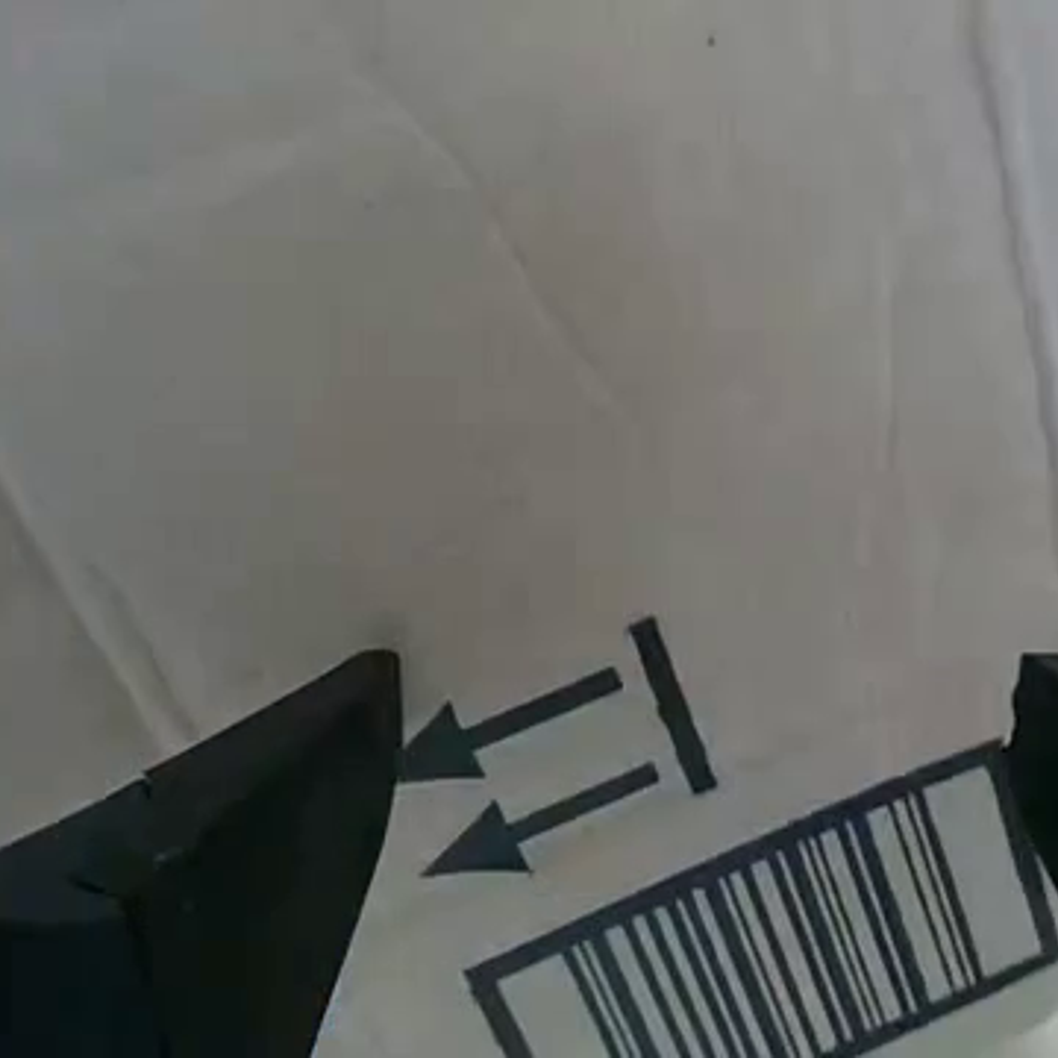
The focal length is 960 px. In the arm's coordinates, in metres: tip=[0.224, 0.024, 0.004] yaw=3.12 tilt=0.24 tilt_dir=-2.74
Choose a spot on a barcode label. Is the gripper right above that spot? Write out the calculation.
Barcode label: at (786, 927)
Spot straight below the gripper: (659, 626)
Gap right in the picture ≈ 0.021 m
Gap up in the picture ≈ -0.052 m
Picture right, in the arm's axes = (cos(yaw), sin(yaw)) = (cos(3.12), sin(3.12)) = (-1.000, 0.022)
Picture up, in the arm's axes = (-sin(yaw), cos(yaw)) = (-0.022, -1.000)
Move = gap right × picture right + gap up × picture up = 0.021 × (-1.000, 0.022) + (-0.052) × (-0.022, -1.000) = (-0.020, 0.052) m
Goal = tip + move = (0.224, 0.024) + (-0.020, 0.052) = (0.204, 0.076) m
Distance to move = √((-0.020)² + 0.052²) = 0.056 m
Lined up (within 0.02 m)? 0.056 ≥ 0.02, so no
